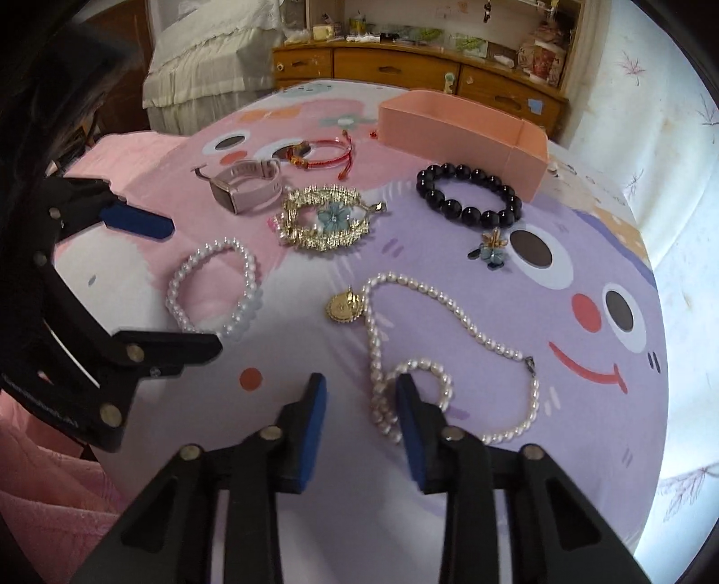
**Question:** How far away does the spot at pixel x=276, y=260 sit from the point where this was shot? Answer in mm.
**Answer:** approximately 170 mm

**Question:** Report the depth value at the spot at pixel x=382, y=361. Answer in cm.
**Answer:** approximately 13.6 cm

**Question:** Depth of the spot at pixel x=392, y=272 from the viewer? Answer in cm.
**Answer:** approximately 16.4 cm

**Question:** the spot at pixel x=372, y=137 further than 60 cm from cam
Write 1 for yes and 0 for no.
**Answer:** 0

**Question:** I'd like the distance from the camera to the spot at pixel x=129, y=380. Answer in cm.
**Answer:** approximately 6.8 cm

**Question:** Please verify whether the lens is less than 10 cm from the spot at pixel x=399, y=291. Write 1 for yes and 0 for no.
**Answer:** 0

